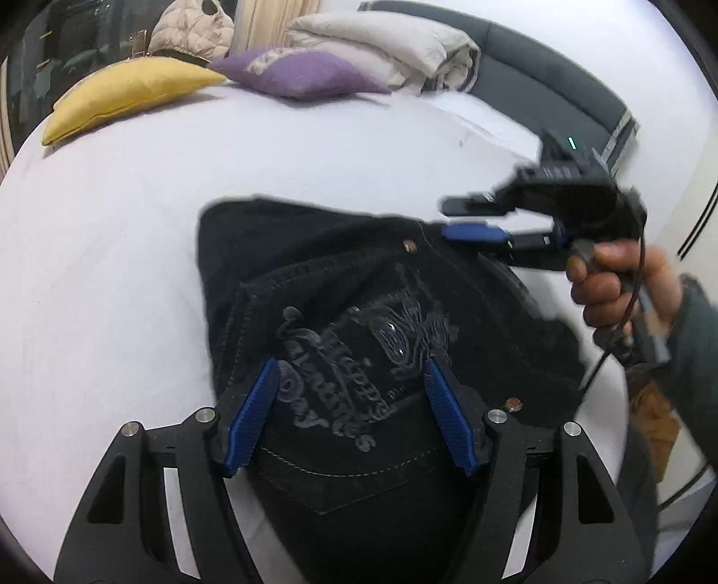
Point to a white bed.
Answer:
[112, 270]

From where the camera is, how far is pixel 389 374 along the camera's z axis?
0.125 m

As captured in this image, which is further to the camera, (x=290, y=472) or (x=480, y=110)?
(x=480, y=110)

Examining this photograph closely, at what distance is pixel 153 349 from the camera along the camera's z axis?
14.7cm

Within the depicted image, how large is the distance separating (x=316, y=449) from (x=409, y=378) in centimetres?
5.4

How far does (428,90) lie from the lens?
3.202ft

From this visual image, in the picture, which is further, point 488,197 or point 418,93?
point 418,93

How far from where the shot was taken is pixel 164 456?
0.205ft

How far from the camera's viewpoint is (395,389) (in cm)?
12.2

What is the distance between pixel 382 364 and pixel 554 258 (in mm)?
136

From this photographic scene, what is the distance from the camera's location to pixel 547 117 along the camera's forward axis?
1022mm

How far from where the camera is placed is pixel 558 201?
0.373 feet

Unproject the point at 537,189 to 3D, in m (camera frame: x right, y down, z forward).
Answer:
(0.096, -0.053, 0.114)

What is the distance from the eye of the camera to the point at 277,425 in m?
0.107

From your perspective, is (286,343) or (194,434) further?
(286,343)

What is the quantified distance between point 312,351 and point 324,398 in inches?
0.91

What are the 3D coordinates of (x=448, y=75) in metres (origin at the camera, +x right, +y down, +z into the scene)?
(0.461, -1.047, 0.978)

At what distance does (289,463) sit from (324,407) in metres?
0.030
